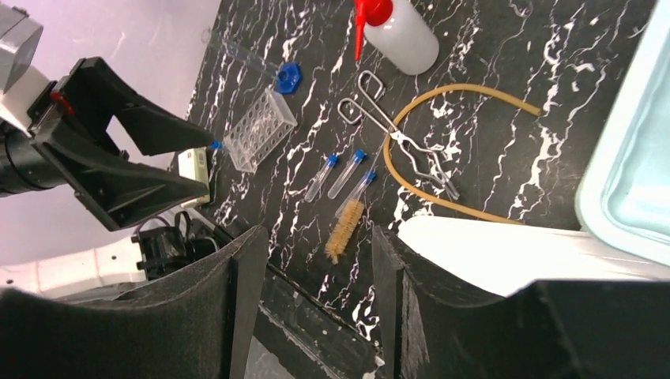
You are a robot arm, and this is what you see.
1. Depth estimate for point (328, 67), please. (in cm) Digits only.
54.7
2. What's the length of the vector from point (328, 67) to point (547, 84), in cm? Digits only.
31.2
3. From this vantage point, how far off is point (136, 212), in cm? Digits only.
29.2
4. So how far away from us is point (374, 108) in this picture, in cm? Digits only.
49.0
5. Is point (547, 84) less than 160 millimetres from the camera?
No.
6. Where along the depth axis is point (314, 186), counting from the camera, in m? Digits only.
0.540
